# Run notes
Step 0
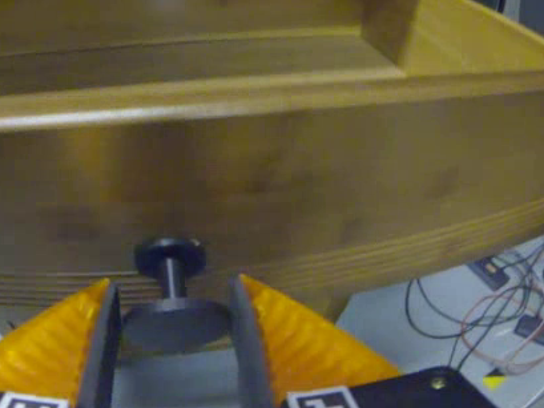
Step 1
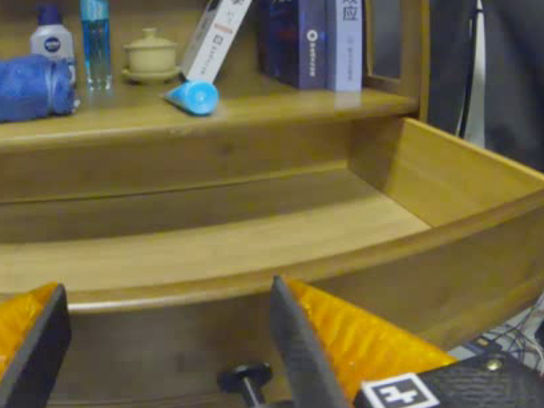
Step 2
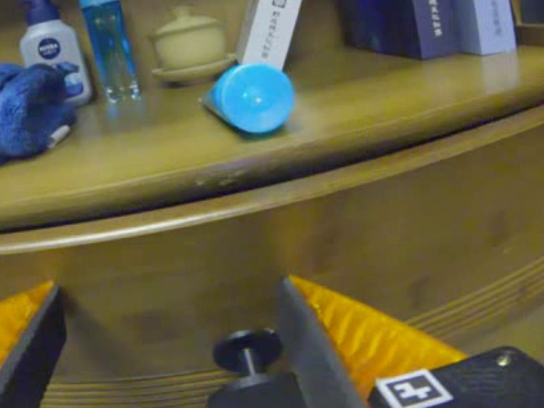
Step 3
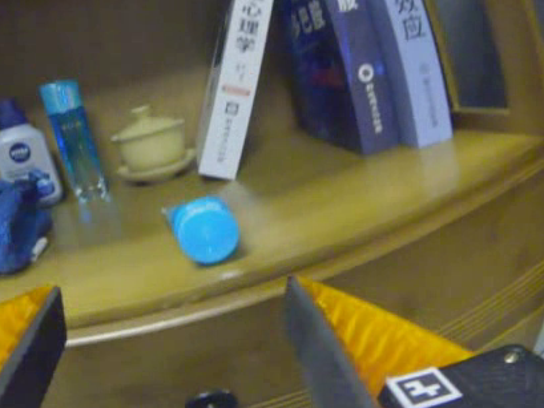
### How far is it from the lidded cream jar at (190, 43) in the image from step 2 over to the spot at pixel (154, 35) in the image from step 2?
3.7 cm

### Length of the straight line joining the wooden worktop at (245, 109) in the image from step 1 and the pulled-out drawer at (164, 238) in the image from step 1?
15.6 cm

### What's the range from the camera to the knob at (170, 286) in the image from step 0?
14.2 cm

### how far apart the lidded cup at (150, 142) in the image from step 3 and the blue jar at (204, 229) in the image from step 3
22.0 cm

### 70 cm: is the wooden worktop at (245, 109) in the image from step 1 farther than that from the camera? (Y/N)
N

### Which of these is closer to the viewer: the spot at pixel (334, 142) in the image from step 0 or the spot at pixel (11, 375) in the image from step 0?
The spot at pixel (11, 375) in the image from step 0

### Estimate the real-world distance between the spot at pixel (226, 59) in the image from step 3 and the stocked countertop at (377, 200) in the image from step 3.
18.7 cm

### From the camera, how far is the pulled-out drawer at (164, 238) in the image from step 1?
39.4 cm

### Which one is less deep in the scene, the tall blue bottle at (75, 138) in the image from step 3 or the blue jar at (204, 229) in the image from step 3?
The blue jar

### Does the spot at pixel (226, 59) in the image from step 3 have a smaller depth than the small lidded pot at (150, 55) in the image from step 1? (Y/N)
Y

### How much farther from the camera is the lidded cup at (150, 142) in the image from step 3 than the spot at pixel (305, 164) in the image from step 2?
23.8 cm

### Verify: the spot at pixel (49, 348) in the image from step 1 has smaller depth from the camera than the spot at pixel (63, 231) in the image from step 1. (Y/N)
Y

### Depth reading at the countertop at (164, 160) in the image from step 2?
17.3 cm

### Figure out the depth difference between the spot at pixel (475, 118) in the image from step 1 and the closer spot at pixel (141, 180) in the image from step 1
69.5 cm

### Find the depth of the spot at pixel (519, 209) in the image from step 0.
20.9 cm

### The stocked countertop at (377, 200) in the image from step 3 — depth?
25.6 cm

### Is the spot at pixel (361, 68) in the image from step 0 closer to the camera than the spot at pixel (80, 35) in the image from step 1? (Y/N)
Y

